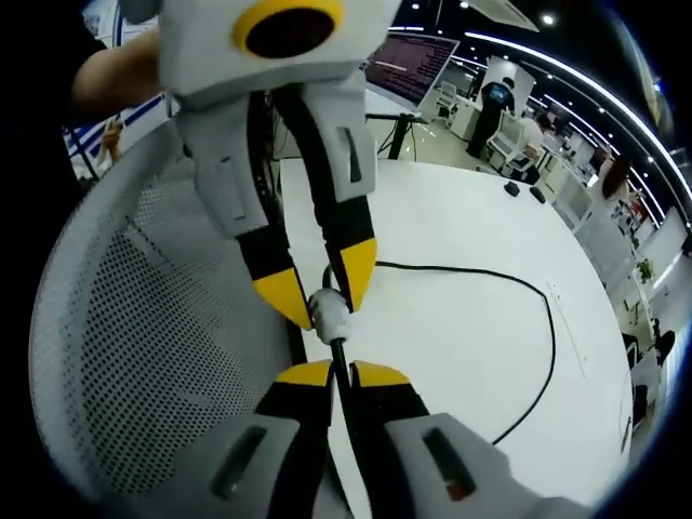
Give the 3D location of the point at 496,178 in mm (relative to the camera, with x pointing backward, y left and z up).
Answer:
(-686, -568, 318)

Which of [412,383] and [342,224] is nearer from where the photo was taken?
[342,224]

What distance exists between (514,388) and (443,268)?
0.786ft

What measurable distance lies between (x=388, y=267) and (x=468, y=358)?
18.4 centimetres

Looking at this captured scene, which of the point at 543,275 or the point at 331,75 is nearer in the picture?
the point at 331,75

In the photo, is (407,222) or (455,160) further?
(455,160)

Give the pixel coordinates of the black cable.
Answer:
[338,347]

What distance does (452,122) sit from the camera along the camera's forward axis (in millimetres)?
3336

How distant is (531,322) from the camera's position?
0.322 m

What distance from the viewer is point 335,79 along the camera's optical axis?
0.072 meters

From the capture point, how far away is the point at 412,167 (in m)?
0.566

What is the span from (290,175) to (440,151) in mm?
2907

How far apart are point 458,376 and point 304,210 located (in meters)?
0.359

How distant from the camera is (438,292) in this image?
1.085ft

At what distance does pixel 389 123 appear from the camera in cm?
164.8

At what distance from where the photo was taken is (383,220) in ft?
1.335

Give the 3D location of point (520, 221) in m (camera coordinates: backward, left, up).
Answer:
(-0.537, -0.526, 0.126)

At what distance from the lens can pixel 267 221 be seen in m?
0.090
